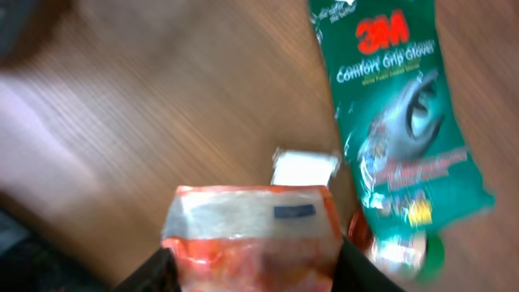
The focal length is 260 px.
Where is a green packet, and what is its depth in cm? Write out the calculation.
Position in the image: (417, 177)
Edges: (338, 125), (448, 92)
Size in pixels = sqrt((448 - 338)**2 + (125 - 92)**2) = 115 px
Actual size ~ 13.1 cm
Depth = focal length * actual size / size in pixels = 260 * 13.1 / 115 = 29.6 cm
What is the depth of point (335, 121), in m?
0.312
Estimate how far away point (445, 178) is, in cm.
28.7
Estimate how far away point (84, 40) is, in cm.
28.0
